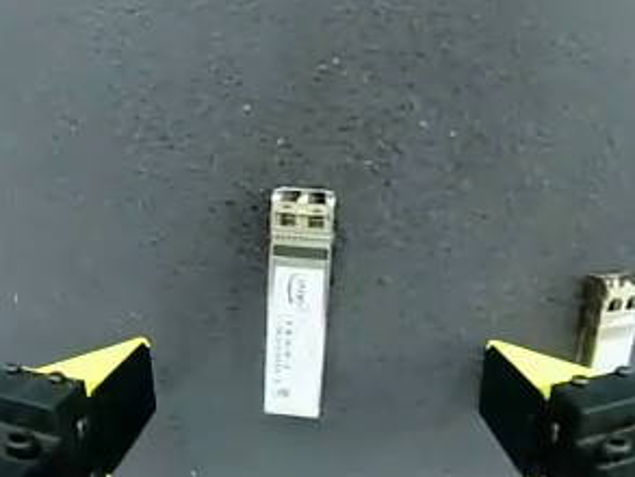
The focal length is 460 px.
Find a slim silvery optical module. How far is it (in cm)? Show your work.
Location: (302, 213)
Edges: (267, 300), (325, 303)
Size in pixels = sqrt((325 - 267)^2 + (303 - 300)^2) = 58 px
True size: about 1.4 cm
Depth = focal length * true size / size in pixels = 460 * 1.4 / 58 = 11.1 cm
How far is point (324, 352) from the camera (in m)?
0.11
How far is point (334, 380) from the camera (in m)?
0.11
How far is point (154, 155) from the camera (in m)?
0.11
